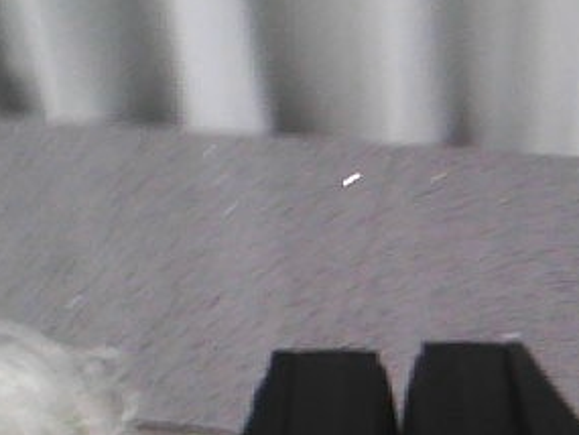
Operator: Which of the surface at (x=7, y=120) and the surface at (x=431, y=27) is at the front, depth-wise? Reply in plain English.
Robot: Going with the surface at (x=431, y=27).
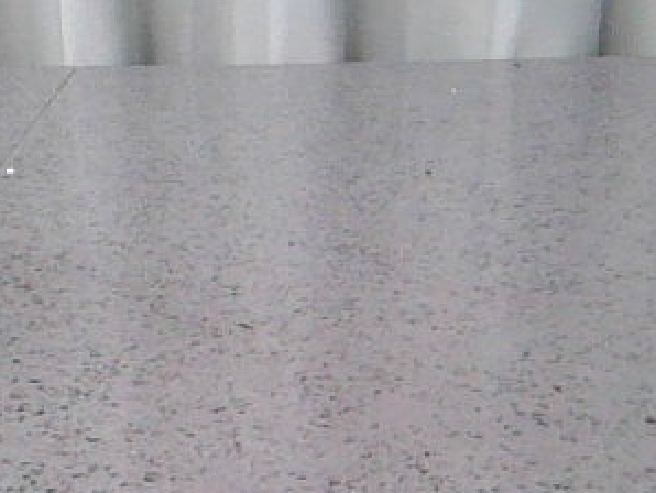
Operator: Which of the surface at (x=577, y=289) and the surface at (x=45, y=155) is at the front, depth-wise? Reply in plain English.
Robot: Going with the surface at (x=577, y=289).
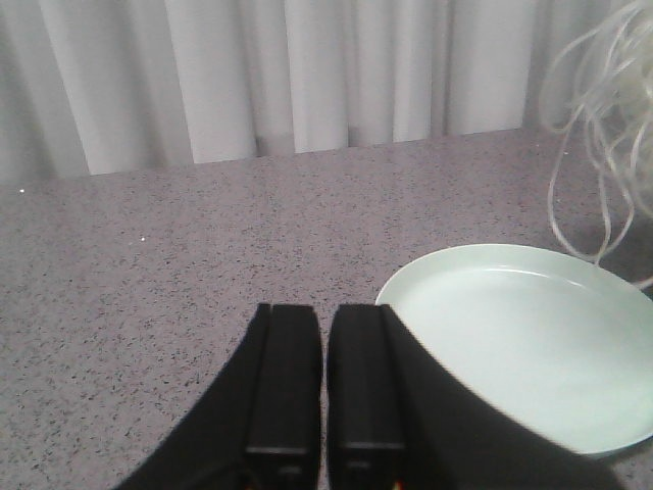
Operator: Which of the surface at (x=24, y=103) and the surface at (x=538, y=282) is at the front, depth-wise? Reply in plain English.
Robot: Going with the surface at (x=538, y=282).
